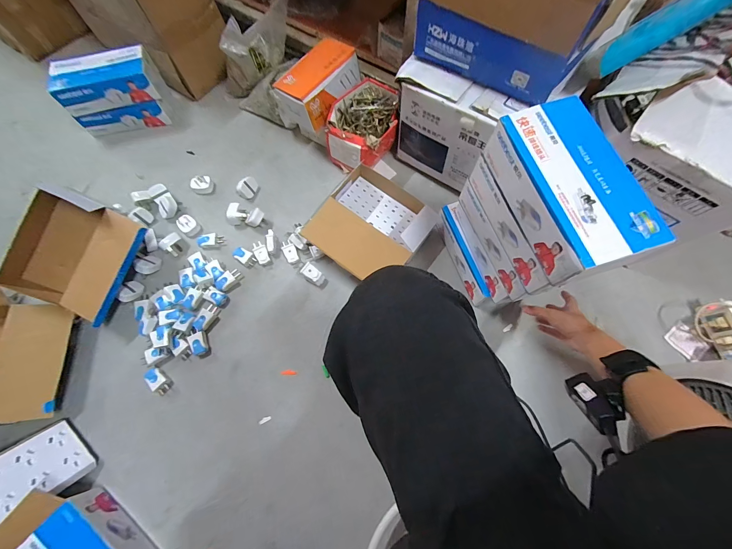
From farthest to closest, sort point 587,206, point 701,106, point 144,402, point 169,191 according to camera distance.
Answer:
point 169,191 → point 144,402 → point 701,106 → point 587,206

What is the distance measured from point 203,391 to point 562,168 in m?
0.71

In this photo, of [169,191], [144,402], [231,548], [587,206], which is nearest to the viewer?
[587,206]

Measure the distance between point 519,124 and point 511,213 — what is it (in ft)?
0.37

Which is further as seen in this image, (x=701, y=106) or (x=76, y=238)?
(x=76, y=238)

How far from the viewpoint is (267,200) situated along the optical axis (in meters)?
0.77

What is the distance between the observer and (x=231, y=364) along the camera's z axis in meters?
0.64

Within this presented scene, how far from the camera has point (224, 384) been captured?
62.9cm

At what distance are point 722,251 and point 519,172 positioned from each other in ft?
2.26

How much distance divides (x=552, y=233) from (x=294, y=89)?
59.9 cm

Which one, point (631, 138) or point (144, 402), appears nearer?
point (631, 138)

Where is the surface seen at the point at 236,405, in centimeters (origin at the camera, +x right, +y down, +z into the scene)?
(-25.7, 26.0, 61.8)

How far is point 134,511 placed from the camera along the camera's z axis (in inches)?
21.44

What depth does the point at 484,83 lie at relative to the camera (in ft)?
1.85

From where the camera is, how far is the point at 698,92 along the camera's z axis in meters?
0.46

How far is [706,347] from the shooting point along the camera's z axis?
618mm

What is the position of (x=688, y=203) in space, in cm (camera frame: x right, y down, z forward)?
(53.5, -11.8, 51.4)

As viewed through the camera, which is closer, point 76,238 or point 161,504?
point 161,504

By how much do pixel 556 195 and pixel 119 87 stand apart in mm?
949

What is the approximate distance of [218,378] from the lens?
0.63 meters

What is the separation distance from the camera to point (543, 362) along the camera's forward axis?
0.63 m

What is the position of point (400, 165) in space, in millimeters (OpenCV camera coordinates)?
(90, -289, 821)

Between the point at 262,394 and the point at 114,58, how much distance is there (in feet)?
2.79
